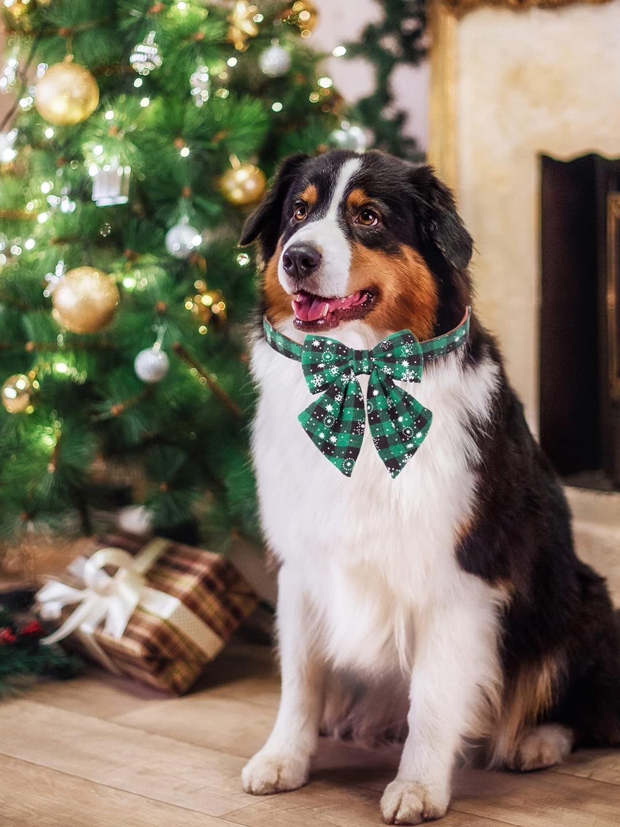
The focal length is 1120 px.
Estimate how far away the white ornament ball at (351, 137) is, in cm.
265.2
